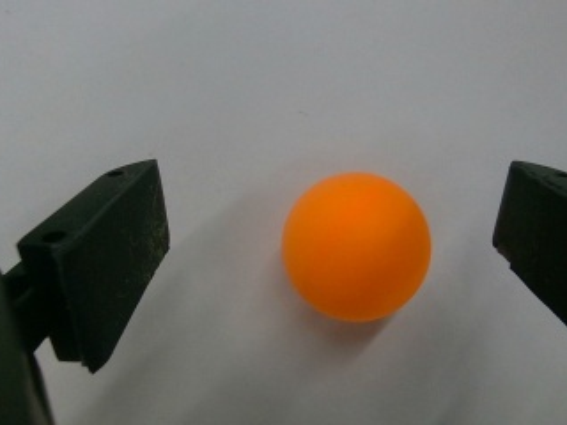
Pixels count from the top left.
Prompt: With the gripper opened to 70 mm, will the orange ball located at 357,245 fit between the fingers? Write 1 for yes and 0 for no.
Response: 1

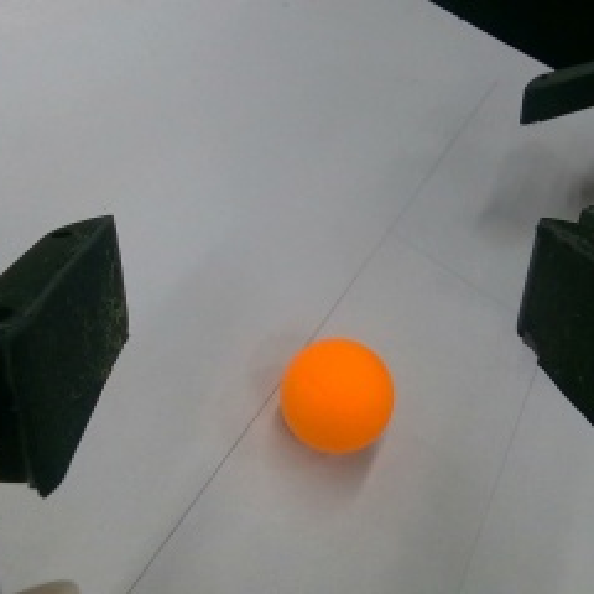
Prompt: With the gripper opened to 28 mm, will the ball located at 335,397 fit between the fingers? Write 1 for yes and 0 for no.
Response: 0

